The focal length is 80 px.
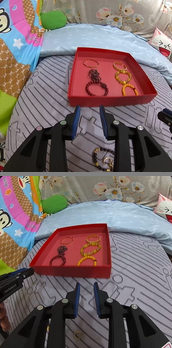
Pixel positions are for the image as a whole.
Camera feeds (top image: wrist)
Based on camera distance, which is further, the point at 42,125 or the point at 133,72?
the point at 133,72

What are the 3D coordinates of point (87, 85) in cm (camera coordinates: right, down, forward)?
(0.4, -0.1, 23.0)

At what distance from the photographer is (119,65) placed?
0.32 m

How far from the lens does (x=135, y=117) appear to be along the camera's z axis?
171mm

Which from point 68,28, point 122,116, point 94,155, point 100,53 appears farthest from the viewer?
point 68,28

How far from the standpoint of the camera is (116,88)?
0.769 ft

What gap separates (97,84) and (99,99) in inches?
3.34

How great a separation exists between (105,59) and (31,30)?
0.52 m

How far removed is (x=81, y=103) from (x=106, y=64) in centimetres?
20.8

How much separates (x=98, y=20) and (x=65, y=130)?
1.13m

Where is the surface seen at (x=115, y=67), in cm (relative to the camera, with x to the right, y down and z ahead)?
(11.7, -7.3, 29.9)

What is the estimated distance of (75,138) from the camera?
14.2 centimetres

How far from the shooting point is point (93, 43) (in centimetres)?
38.8

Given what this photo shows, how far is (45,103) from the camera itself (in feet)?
0.62

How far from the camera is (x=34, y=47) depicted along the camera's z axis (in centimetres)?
31.7

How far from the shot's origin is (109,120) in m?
0.08

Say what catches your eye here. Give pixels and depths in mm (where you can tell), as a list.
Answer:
- small gold ring (107,162)
- striped grey bedsheet (47,92): 212 mm
- thin gold bangle (91,63)
- dark red beaded bracelet (96,89)
- gold cuff bangle (120,66)
- cartoon monkey blanket (3,39)

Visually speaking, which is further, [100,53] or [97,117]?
[100,53]
